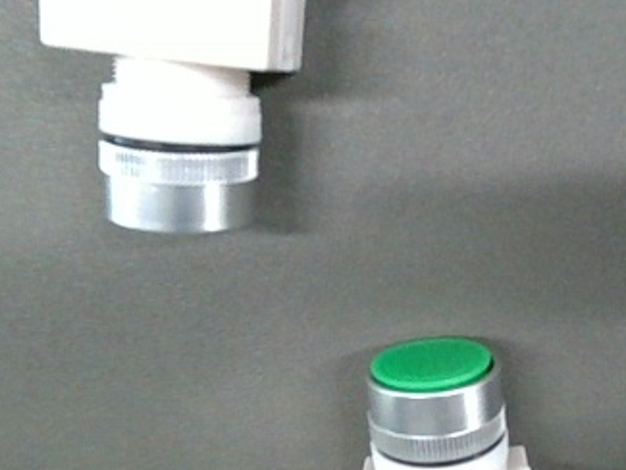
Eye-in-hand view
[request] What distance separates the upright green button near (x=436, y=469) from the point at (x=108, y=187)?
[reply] ~8.0cm
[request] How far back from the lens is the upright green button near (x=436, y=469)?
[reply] Maybe 14.0cm.
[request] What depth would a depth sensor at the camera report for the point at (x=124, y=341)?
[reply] It's roughly 17.3cm from the lens.
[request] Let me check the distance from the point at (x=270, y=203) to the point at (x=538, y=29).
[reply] It's about 6.5cm.
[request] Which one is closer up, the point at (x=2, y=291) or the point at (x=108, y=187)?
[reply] That's the point at (x=108, y=187).
